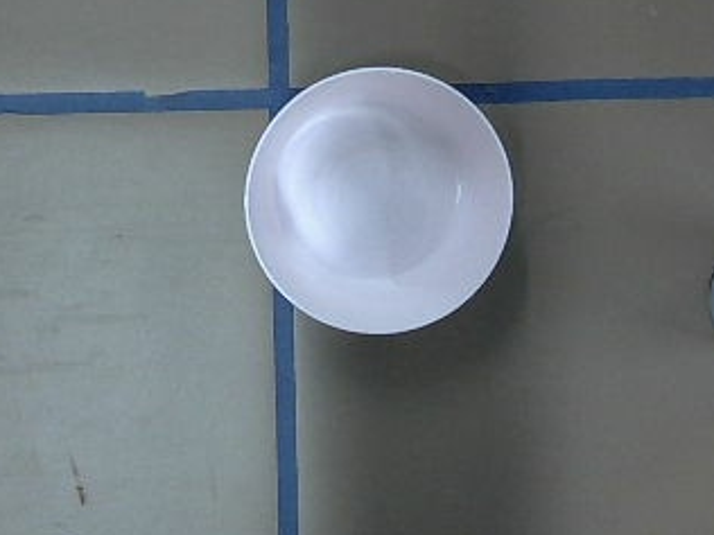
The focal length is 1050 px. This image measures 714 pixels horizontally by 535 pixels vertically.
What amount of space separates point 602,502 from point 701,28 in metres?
0.241

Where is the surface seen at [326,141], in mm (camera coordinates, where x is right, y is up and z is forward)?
(-15, 61, 500)

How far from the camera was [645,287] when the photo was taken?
0.524 metres

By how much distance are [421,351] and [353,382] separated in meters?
0.037

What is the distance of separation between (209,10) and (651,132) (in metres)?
0.222

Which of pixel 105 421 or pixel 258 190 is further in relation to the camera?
pixel 105 421

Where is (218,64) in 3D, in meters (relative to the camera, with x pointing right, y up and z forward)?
(-0.066, 0.097, 0.492)

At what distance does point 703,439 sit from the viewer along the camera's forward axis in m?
0.540

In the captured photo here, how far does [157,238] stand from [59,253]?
48 millimetres

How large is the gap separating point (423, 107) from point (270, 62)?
0.077 metres

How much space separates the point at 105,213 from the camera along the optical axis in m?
0.502

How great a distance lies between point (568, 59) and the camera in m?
0.501

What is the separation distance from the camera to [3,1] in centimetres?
48.1

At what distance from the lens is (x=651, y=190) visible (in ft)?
1.690

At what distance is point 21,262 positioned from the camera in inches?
19.87

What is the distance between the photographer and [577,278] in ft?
1.710

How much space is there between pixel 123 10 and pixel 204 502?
24.6cm

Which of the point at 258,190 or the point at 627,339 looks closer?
the point at 258,190

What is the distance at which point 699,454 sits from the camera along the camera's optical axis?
1.778 feet

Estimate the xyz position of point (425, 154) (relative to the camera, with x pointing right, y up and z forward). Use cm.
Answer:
(3.3, 5.5, 50.2)

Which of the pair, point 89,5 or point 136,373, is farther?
point 136,373
